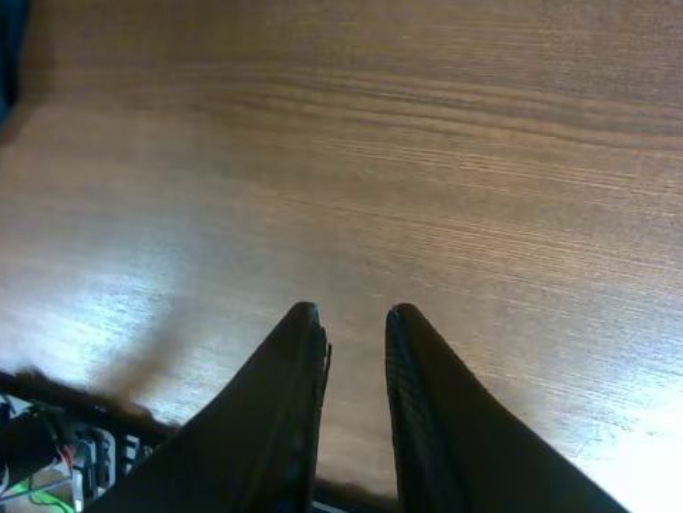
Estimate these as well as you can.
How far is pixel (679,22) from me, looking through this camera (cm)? 27.9 cm
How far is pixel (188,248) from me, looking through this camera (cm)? 43.5 cm
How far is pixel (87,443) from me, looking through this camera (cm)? 48.4 cm
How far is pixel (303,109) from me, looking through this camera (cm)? 37.4 cm
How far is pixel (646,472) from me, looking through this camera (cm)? 32.5 cm
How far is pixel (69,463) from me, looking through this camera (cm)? 50.1 cm
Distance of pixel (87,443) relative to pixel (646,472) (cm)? 51.1 cm
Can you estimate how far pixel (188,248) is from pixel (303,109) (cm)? 17.0 cm
